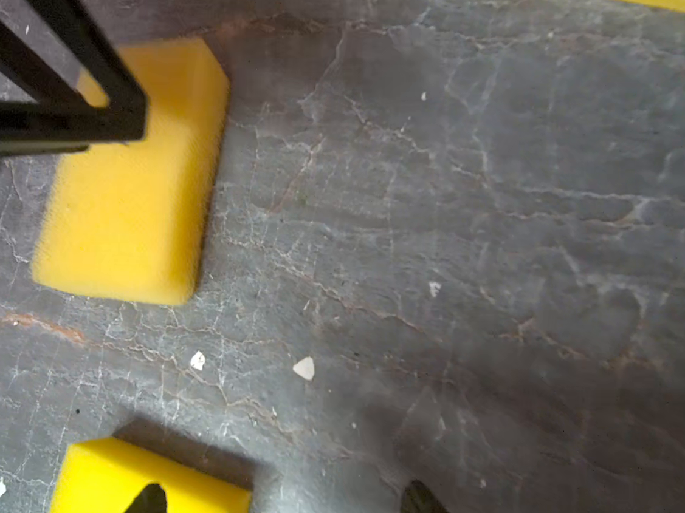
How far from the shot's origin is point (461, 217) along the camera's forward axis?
17.6 cm

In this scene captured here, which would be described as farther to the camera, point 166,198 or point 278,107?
point 278,107

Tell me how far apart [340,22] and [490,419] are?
177mm

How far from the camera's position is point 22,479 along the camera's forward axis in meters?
0.167

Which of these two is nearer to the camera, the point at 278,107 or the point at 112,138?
the point at 112,138

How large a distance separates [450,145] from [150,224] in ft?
0.425

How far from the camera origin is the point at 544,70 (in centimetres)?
18.7

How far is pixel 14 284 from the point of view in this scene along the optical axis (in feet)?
0.635

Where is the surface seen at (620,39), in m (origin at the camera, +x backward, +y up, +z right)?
(-0.186, 0.080, 0.107)

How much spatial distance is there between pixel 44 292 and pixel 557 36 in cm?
26.1

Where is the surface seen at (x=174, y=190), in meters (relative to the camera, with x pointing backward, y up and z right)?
(-0.165, 0.026, -0.071)

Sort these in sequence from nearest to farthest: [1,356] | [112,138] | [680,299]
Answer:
[112,138]
[680,299]
[1,356]

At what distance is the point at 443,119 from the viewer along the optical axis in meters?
0.187

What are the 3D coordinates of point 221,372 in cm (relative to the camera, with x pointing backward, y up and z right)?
(-17.0, -4.7, -5.3)

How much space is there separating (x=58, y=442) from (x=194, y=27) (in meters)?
0.211

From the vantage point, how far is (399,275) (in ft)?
0.565

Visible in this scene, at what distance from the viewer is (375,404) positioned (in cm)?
16.1

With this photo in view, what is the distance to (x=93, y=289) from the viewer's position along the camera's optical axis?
0.161 metres

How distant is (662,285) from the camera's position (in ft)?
0.530

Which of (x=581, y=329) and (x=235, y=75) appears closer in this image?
(x=581, y=329)

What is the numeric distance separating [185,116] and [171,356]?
0.099m

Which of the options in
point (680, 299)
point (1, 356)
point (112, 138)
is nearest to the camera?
point (112, 138)

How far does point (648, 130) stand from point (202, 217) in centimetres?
17.8
